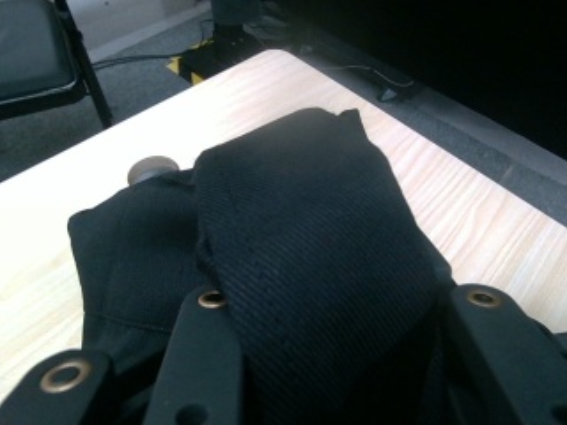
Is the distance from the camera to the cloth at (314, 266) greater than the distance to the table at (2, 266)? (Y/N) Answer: N.
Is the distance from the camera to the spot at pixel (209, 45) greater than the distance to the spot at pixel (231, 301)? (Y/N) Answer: Y.
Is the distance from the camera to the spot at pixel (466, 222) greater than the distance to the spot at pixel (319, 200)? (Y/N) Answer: Y.
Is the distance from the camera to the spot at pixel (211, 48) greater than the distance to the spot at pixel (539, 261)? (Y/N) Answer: Y.
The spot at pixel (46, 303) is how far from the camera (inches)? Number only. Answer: 11.6
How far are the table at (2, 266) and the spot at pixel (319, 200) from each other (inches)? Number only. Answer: 12.9
